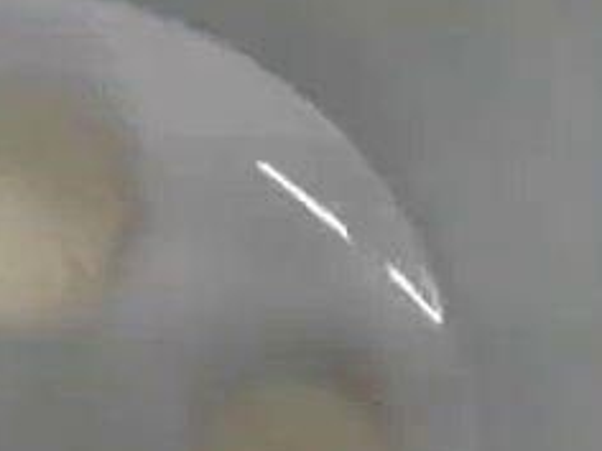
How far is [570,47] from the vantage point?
0.422 metres

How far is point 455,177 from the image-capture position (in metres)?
0.376

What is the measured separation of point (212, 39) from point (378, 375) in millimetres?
153

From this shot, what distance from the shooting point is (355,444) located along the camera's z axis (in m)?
0.318

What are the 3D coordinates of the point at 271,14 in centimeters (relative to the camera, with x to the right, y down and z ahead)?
(-1.3, -8.9, 36.5)

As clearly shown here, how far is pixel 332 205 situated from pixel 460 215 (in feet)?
0.231

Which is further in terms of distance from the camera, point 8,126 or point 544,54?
point 544,54

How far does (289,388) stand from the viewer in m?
0.315

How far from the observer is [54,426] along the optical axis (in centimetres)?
28.2

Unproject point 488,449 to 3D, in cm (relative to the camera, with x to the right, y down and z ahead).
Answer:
(7.8, 9.4, 34.4)

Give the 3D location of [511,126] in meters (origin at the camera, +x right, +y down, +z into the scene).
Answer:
(0.097, -0.045, 0.395)

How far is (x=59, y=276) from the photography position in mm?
296

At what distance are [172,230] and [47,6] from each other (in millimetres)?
90

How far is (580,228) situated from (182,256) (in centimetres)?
19.3

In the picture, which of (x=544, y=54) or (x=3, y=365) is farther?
(x=544, y=54)

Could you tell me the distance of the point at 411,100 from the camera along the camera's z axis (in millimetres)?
379

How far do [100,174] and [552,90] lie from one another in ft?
0.734

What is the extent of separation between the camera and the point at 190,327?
0.308 m

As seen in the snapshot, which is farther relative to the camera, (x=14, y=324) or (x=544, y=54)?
(x=544, y=54)

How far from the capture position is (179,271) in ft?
1.025

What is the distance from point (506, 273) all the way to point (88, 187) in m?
0.185
